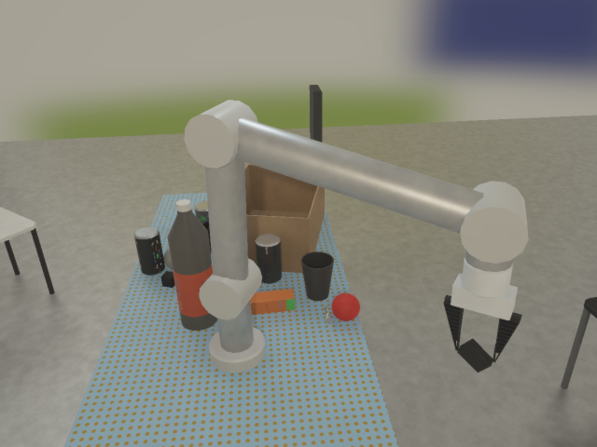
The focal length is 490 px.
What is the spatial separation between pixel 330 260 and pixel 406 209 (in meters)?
0.505

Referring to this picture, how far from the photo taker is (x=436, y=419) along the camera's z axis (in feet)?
6.686

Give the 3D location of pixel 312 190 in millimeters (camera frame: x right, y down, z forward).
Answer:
(45, -111, 1661)

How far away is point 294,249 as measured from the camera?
1336 millimetres

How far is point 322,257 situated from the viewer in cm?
126.4

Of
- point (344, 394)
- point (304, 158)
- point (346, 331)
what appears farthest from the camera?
point (346, 331)

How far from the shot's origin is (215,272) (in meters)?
0.956

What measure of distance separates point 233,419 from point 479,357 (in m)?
0.462

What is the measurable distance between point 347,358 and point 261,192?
78.2cm

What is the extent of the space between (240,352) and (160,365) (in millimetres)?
176

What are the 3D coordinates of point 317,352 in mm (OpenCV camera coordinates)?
(42, 283, 1082)

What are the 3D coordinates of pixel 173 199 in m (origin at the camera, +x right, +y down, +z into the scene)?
(-0.465, -0.088, 1.830)

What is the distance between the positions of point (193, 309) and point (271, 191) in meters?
0.653

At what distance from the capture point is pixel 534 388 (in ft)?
7.133

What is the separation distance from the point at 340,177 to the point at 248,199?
93.5 centimetres

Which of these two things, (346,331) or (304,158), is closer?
(304,158)

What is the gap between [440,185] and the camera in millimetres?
749

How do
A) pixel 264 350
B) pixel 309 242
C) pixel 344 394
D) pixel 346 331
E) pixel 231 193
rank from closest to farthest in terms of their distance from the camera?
1. pixel 231 193
2. pixel 344 394
3. pixel 264 350
4. pixel 346 331
5. pixel 309 242

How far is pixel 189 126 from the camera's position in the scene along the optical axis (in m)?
0.809

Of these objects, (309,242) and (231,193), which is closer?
(231,193)

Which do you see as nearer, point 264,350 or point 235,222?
point 235,222

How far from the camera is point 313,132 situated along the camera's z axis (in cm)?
256.3

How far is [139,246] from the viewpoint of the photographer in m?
1.330
